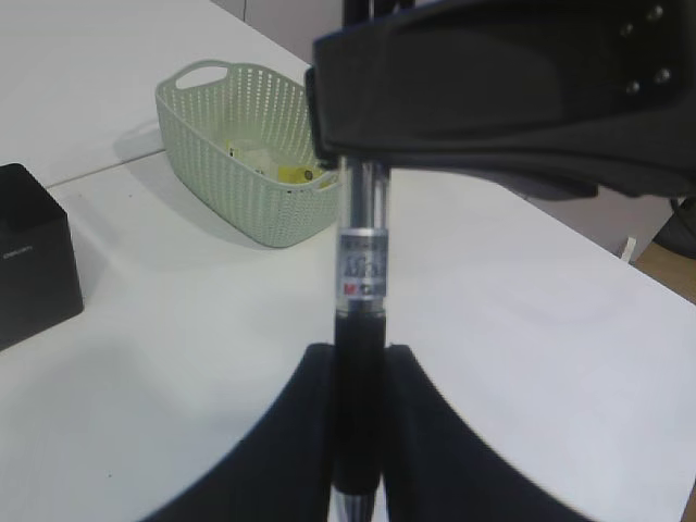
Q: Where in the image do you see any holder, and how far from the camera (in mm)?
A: <33, 255>, 363 millimetres
